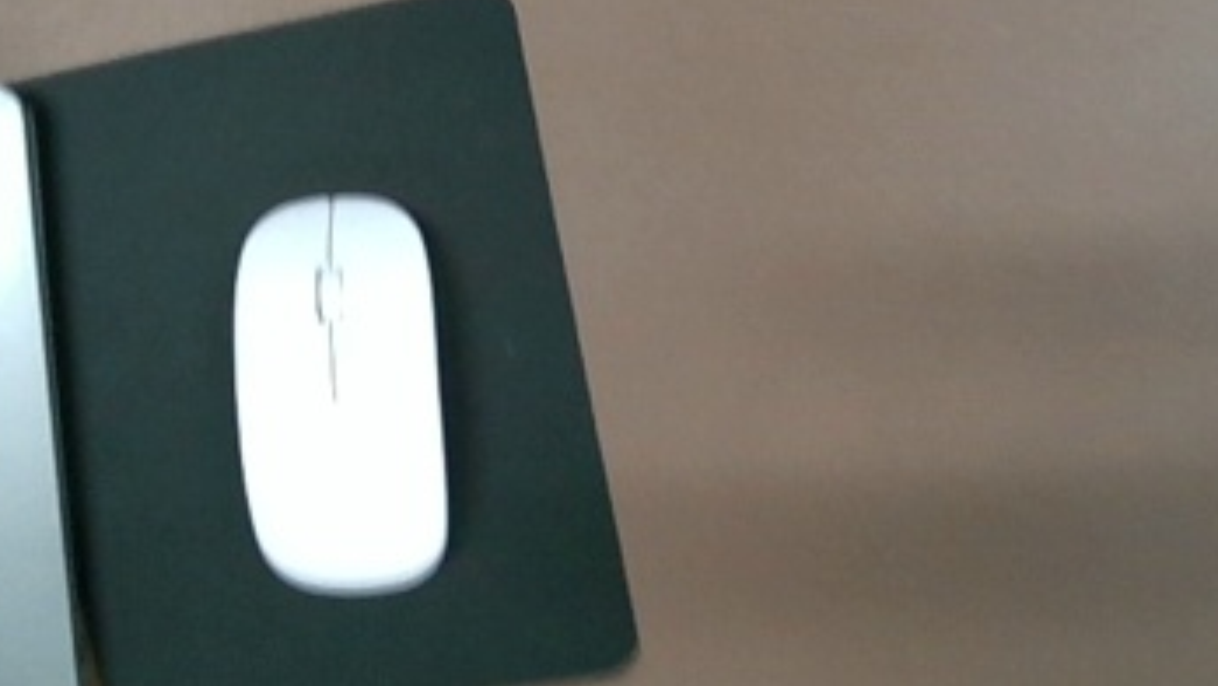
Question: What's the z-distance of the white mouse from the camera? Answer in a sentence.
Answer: Its depth is about 384 millimeters.

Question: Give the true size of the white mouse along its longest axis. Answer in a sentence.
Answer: It measures roughly 114 millimeters.

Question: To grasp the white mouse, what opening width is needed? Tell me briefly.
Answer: Around 56 millimeters across.

